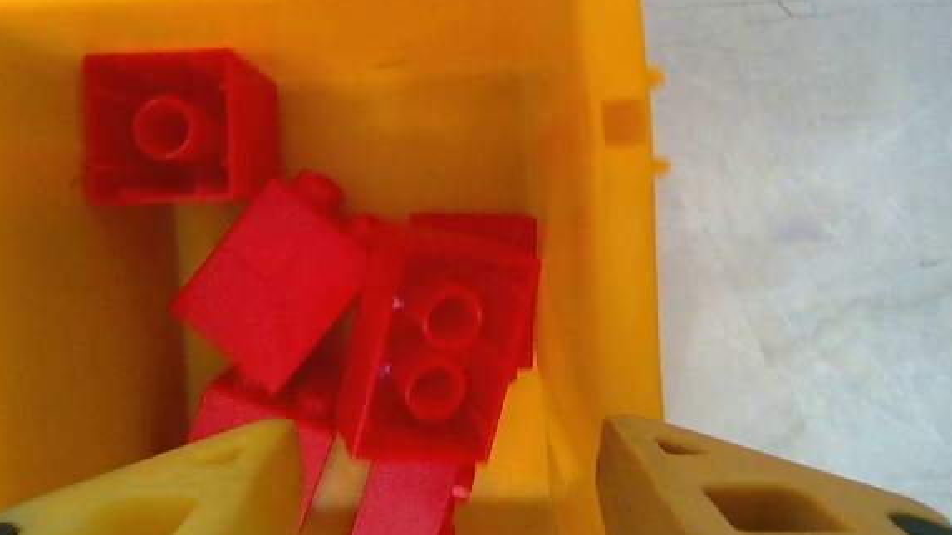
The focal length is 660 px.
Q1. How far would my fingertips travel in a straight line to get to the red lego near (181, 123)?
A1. roughly 9.3 centimetres

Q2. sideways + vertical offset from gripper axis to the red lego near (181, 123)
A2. 5.8 centimetres left, then 2.6 centimetres up

